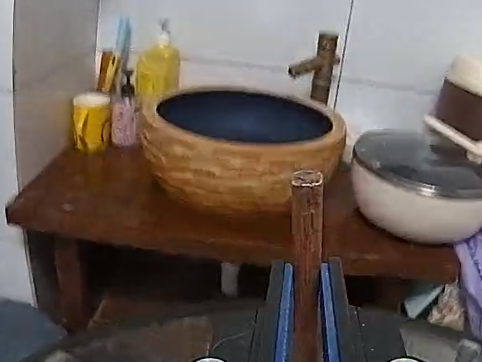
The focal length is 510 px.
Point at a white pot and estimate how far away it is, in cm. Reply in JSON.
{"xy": [426, 190], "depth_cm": 80.0}
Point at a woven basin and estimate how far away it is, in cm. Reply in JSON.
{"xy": [244, 157], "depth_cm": 78.2}
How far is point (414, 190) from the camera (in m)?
0.802
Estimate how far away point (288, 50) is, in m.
1.163
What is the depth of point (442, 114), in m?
1.074
